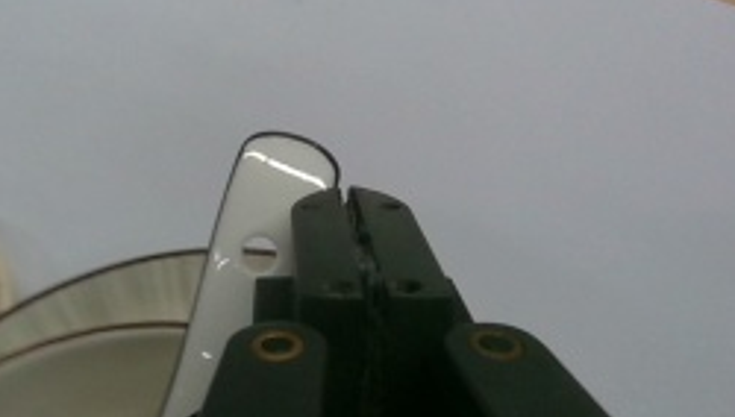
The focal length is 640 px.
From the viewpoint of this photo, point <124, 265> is 15.3 cm away.
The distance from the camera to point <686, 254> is 22.7 cm.
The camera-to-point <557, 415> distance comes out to 6.3 cm.
